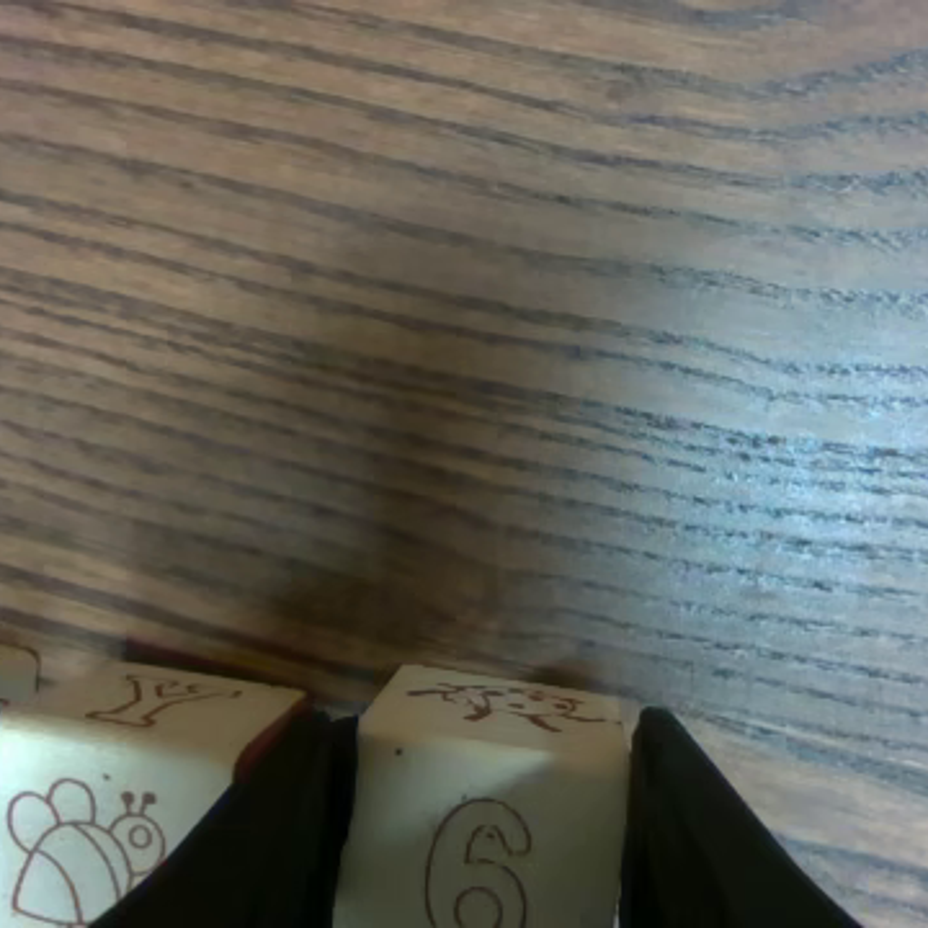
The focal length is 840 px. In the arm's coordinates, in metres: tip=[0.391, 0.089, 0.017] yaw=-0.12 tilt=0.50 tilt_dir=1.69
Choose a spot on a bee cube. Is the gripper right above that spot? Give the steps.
Bee cube: pixel (493, 756)
Going straight down, the gripper lands at: (450, 761)
Error right in the image ≈ 0.006 m
Error up in the image ≈ 0.004 m
Image right, in the arm's axes = (cos(yaw), sin(yaw)) = (cos(-0.12), sin(-0.12)) = (0.993, -0.120)
Image up, in the arm's axes = (-sin(yaw), cos(yaw)) = (0.120, 0.993)
Move = error right * image right + error up * image up = 0.006 * (0.993, -0.120) + 0.004 * (0.120, 0.993) = (0.006, 0.003) m
Target = tip + move = (0.391, 0.089) + (0.006, 0.003) = (0.397, 0.092) m
Length of the move = sqrt(0.006^2 + 0.003^2) = 0.007 m
Lined up (within 0.02 m)? 0.007 < 0.02, so yes
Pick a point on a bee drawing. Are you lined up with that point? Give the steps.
Bee drawing: pixel (91, 859)
Going straight down, the gripper lands at: (450, 761)
Error right in the image ≈ -0.040 m
Error up in the image ≈ -0.012 m
Image right, in the arm's axes = (cos(yaw), sin(yaw)) = (cos(-0.12), sin(-0.12)) = (0.993, -0.120)
Image up, in the arm's axes = (-sin(yaw), cos(yaw)) = (0.120, 0.993)
Move = error right * image right + error up * image up = -0.040 * (0.993, -0.120) + (-0.012) * (0.120, 0.993) = (-0.041, -0.007) m
Target = tip + move = (0.391, 0.089) + (-0.041, -0.007) = (0.350, 0.082) m
Length of the move = sqrt((-0.041)^2 + (-0.007)^2) = 0.042 m
Lined up (within 0.02 m)? 0.042 >= 0.02, so no
